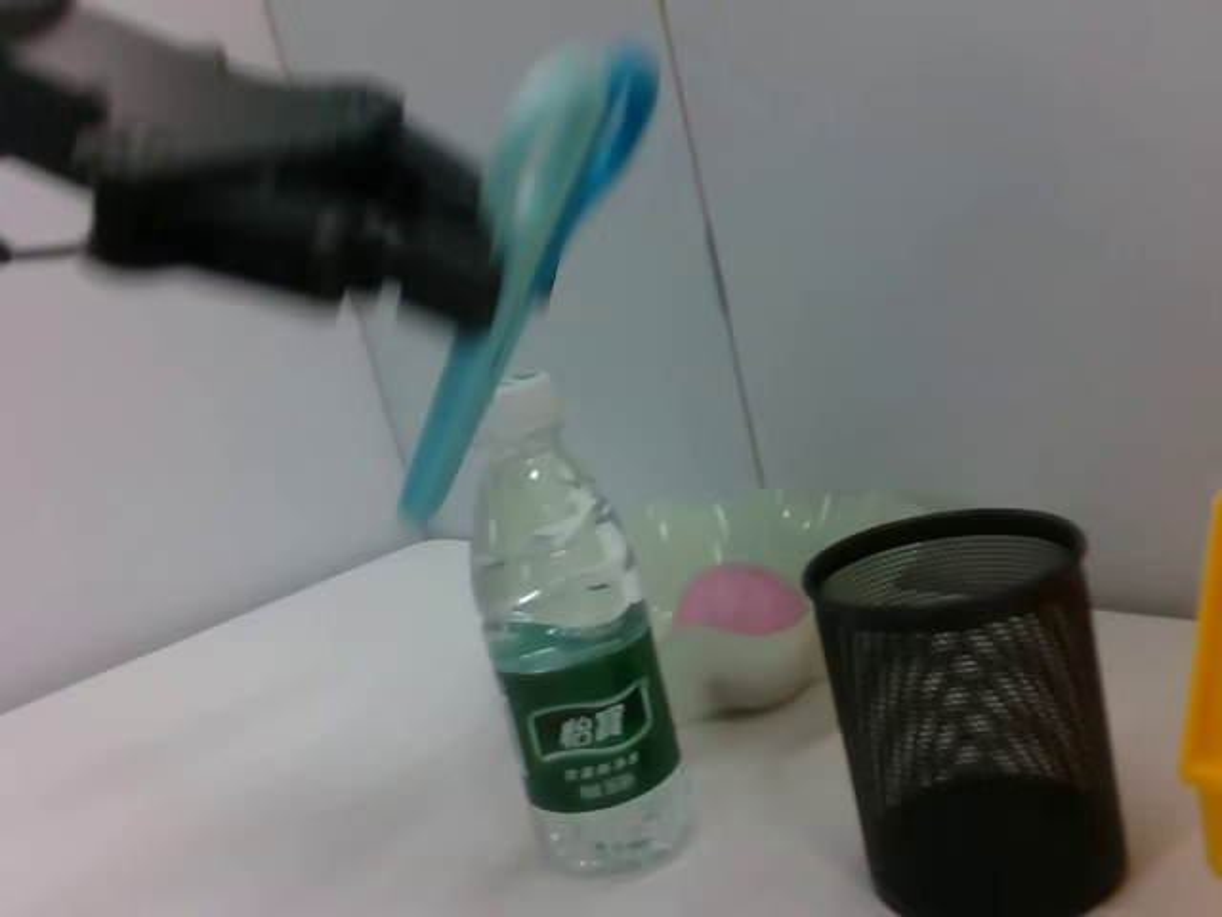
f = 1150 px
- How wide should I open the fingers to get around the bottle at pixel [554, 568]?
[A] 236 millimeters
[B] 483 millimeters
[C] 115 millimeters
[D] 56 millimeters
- D
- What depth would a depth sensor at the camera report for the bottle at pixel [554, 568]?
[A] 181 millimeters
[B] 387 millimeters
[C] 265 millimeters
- B
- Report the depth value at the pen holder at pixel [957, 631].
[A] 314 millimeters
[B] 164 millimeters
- A
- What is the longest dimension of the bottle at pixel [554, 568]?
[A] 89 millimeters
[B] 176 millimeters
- B
